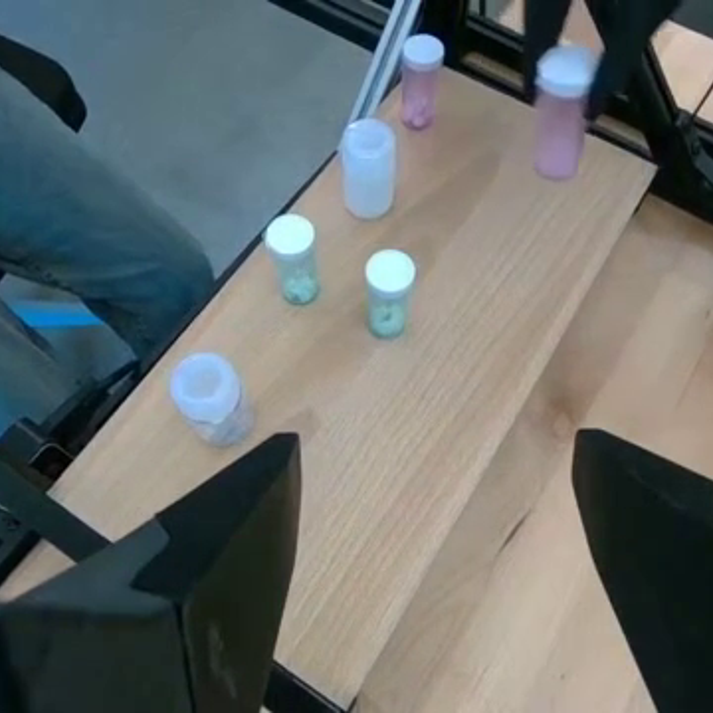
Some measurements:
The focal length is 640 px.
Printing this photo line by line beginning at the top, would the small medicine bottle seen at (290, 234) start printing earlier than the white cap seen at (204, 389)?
Yes.
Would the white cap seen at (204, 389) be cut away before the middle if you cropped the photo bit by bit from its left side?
Yes.
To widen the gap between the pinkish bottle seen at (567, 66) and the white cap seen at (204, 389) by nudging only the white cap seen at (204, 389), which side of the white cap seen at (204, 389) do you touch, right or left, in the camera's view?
Right.
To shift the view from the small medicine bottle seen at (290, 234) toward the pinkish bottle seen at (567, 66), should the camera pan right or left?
Right.
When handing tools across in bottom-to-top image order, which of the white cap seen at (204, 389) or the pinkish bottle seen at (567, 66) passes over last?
The pinkish bottle.
